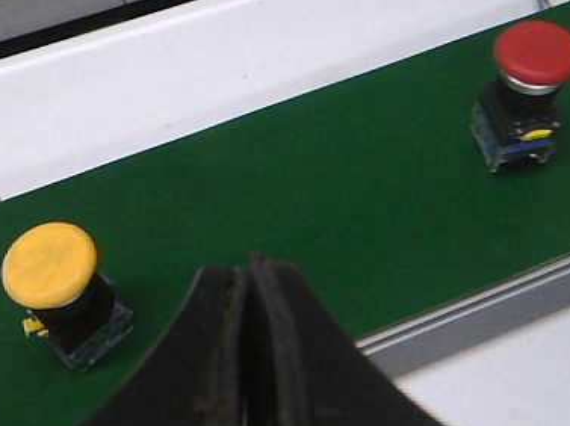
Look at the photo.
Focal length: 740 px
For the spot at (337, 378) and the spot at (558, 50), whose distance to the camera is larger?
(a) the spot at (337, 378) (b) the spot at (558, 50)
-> (b)
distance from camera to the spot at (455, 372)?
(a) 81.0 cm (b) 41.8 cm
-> (b)
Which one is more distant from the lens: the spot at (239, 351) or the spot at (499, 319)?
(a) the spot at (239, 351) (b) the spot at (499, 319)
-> (b)
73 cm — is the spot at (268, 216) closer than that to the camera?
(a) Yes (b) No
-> (a)
